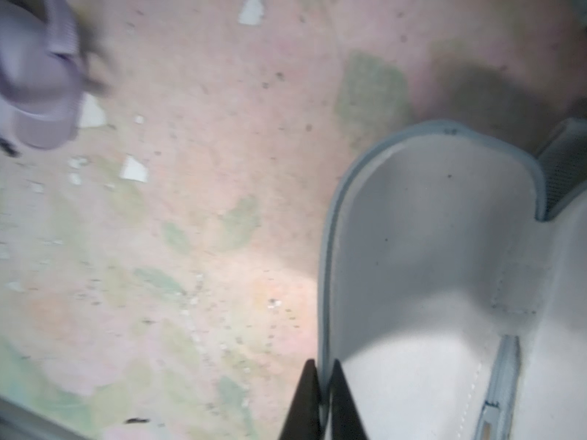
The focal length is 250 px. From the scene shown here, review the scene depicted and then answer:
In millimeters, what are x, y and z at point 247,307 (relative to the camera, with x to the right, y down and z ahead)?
(-26, 47, 144)

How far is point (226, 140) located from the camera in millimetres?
124

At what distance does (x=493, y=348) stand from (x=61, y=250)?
0.839 feet

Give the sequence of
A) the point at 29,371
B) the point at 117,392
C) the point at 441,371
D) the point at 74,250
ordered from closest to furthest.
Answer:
1. the point at 441,371
2. the point at 74,250
3. the point at 117,392
4. the point at 29,371

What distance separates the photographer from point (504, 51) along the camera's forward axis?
8.5 cm

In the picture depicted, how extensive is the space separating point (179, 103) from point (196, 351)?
0.136 meters

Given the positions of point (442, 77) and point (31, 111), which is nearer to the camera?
point (442, 77)

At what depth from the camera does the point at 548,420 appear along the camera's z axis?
0.099 meters

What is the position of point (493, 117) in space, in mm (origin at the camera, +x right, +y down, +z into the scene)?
(78, -37, 90)

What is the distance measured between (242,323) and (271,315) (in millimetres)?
20

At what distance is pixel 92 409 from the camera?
20.9cm

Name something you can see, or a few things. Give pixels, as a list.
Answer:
- beige sleeve (438, 228)

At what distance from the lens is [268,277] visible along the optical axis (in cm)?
13.5

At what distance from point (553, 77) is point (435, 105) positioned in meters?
0.040

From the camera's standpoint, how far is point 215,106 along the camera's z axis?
122 millimetres

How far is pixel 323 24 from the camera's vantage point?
0.101 meters

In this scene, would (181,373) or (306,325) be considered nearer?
(306,325)

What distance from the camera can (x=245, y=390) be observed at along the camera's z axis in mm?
159
